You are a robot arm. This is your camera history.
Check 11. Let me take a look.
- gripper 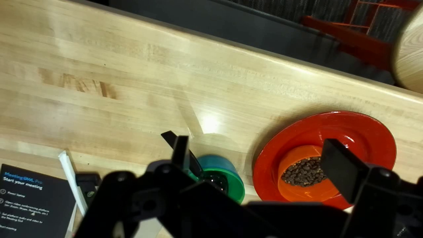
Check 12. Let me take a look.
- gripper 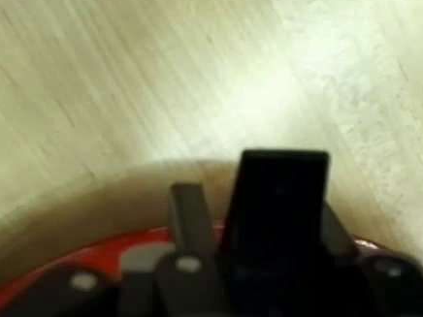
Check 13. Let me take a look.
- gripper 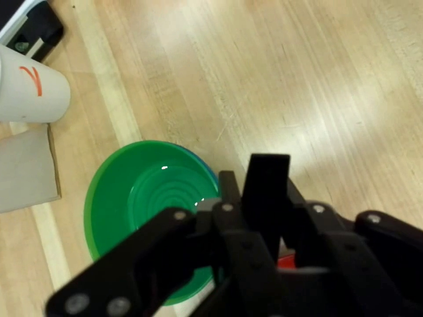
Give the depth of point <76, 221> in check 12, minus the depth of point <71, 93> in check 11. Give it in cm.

-13.5 centimeters

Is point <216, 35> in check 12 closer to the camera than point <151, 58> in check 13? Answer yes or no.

Yes

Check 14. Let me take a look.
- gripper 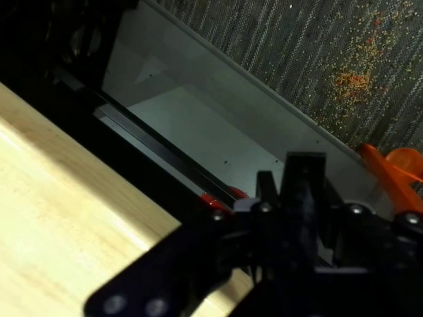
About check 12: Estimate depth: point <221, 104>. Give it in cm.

Approximately 25.3 centimeters

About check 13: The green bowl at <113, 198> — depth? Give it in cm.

Approximately 27.4 centimeters

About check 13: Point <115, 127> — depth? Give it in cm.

Approximately 32.2 centimeters

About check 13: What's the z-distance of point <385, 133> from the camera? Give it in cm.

Approximately 23.7 centimeters

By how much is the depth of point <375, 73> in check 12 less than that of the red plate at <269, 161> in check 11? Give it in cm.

19.3 centimeters

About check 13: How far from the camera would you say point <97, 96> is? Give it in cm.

Approximately 33.2 centimeters

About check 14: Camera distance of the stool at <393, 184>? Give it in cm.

Approximately 75.1 centimeters

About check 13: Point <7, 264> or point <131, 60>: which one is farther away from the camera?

Point <7, 264>

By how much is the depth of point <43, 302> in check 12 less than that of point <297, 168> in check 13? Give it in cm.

14.8 centimeters

